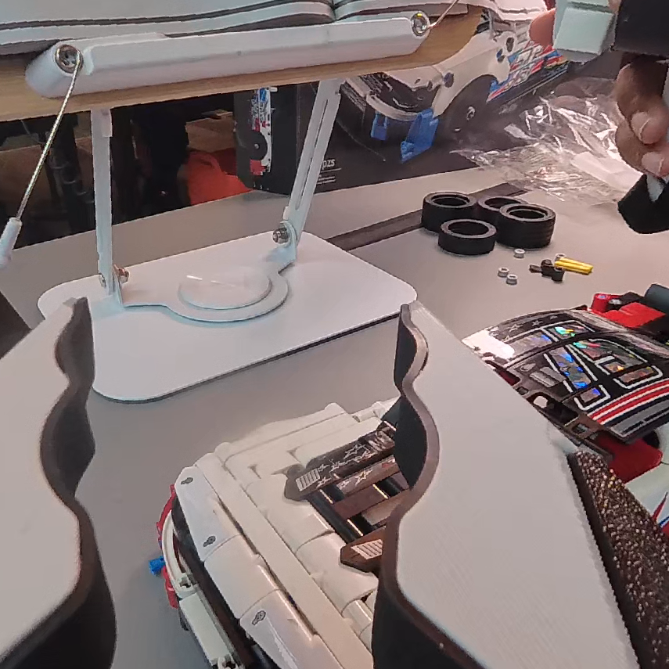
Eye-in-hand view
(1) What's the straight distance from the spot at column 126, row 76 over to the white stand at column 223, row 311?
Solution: 6.2 in
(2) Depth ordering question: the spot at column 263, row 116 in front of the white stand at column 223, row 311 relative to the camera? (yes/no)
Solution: no
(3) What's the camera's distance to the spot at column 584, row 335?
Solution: 10.3 in
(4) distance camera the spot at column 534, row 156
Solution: 26.3 in
